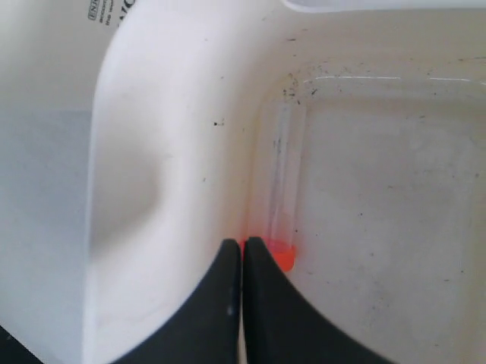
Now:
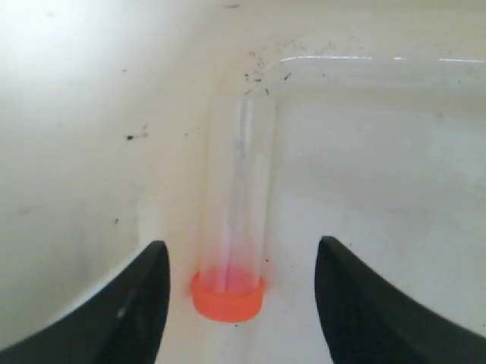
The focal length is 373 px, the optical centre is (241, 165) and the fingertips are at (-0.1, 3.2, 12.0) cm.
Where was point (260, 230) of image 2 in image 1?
[292, 207]
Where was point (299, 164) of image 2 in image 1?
[322, 156]
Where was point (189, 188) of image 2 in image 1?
[242, 171]
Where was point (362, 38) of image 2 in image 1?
[368, 64]
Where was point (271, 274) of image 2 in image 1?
[300, 242]
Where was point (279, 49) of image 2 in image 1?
[309, 72]
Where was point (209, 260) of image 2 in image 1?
[256, 228]
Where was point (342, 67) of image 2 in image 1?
[353, 84]
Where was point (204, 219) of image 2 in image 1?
[251, 198]
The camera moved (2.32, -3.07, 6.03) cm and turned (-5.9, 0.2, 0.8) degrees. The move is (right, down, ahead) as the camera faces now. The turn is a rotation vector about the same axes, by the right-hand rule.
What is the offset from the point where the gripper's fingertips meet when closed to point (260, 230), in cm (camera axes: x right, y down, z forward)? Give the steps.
Match in image 1: (292, 207)
Lens distortion: small
With the camera's turn undone = (292, 207) rotated by (5.9, -0.2, -0.8) degrees = (291, 168)
Shift in y = 168 − 230 = -62 px
Pixels from centre = 168 − 165 = 3 px
Depth = (focal length × move down − pixels from centre × move ahead) / shift = (373 × (-3.07) − 3 × 6.03) / (-62) = (-1145.11 − 18.09) / (-62) = -1163.2 / (-62) = 18.8 cm
Right of the camera = (x − centre x) × depth / focal length = (260 − 241) × 18.8 / 373 = 1.0 cm
Down from the camera = (y − centre y) × depth / focal length = (230 − 165) × 18.8 / 373 = 3.3 cm
Offset = (right, down, depth) − fingertips = (1.0, 3.3, 18.8) − (-0.1, 3.2, 12.0) = (1.1, 0.1, 6.8) cm
Is that point where the fingertips would close? no
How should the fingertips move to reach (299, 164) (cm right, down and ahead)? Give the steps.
Match in image 1: (322, 156)
Lens distortion: small
With the camera's turn undone = (322, 156) rotated by (5.9, -0.2, -0.8) degrees = (321, 116)
Shift in y = 116 − 164 = -48 px
Pixels from centre = 116 − 165 = -49 px
Depth = (focal length × move down − pixels from centre × move ahead) / shift = (373 × (-3.07) − (-49) × 6.03) / (-48) = (-1145.11 − (-295.47)) / (-48) = -849.64 / (-48) = 17.7 cm
Right of the camera = (x − centre x) × depth / focal length = (299 − 241) × 17.7 / 373 = 2.8 cm
Down from the camera = (y − centre y) × depth / focal length = (164 − 165) × 17.7 / 373 = 0.0 cm
Offset = (right, down, depth) − fingertips = (2.8, 0.0, 17.7) − (-0.1, 3.2, 12.0) = (2.9, -3.2, 5.7) cm
Is that point where the fingertips would close? no
